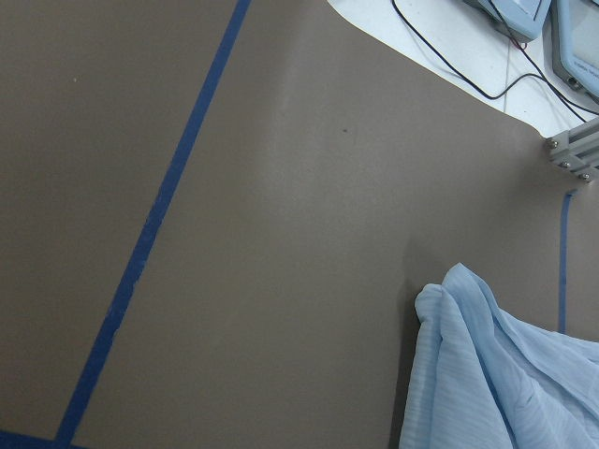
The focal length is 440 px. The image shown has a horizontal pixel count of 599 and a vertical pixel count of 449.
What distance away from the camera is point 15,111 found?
0.910 ft

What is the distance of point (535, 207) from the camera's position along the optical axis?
463 mm

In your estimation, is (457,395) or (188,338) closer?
(188,338)

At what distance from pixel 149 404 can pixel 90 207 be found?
0.425ft

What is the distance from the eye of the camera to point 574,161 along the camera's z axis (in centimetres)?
47.8

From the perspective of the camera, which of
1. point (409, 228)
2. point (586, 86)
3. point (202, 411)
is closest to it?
point (202, 411)

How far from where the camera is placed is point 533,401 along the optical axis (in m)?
0.375

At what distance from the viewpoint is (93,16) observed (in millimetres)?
316

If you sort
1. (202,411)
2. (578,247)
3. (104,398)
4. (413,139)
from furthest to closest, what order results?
(578,247), (413,139), (202,411), (104,398)

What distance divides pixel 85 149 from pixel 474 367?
1.064 ft

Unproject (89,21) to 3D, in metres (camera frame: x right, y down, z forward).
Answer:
(-0.152, -0.148, 0.313)

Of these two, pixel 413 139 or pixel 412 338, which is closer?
pixel 412 338

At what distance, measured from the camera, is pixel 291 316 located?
1.043 feet

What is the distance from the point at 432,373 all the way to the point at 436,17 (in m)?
0.532

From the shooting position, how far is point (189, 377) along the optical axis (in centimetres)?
27.8

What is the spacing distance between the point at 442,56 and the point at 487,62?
0.091 meters

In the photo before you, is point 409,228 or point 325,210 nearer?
point 325,210

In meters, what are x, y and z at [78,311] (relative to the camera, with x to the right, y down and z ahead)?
(-0.134, 0.051, 0.263)

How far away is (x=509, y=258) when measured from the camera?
42.7cm

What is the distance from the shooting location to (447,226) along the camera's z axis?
0.405m

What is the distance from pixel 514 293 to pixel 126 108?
0.377 meters

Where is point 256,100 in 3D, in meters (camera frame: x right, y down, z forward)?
(-0.035, -0.103, 0.354)

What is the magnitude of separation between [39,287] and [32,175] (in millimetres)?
71
